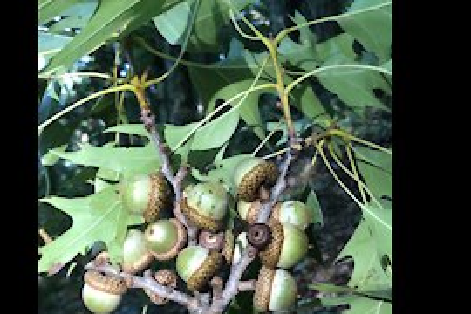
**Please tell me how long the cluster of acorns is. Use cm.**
8.5 cm

